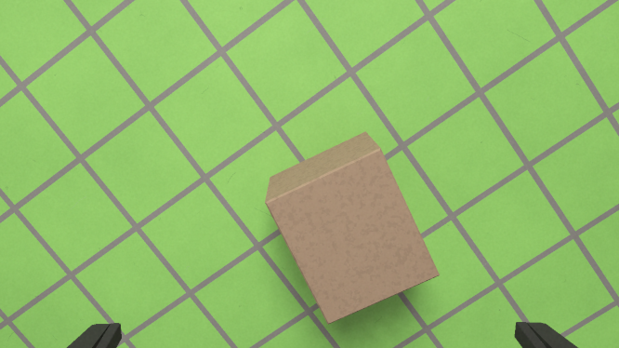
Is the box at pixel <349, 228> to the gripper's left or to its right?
The box? right.
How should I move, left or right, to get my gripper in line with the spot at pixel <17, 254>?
The answer is left.
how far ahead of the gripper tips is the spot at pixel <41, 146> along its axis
Around 168 mm to go.
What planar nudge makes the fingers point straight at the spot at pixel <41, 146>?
Translate 144 mm left and 4 mm up.
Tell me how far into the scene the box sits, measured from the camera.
About 232 mm from the camera.
